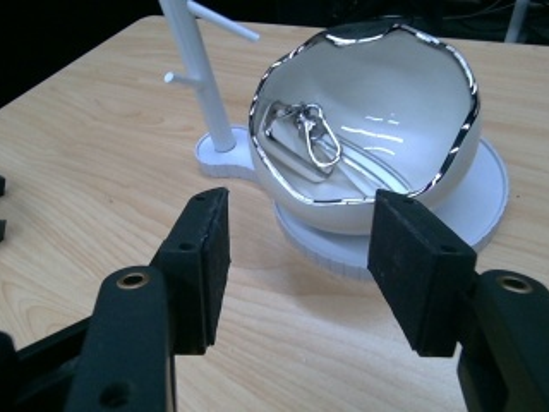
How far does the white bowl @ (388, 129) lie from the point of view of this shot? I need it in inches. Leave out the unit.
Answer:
10.4
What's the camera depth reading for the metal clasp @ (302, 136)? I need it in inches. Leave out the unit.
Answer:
10.1
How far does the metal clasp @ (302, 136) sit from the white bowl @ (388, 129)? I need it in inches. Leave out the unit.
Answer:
2.4
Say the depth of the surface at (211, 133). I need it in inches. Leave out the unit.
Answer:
12.9
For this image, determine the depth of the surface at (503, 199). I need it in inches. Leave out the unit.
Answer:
9.7
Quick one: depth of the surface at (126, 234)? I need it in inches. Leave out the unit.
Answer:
12.4
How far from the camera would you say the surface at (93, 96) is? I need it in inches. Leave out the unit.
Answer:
19.7
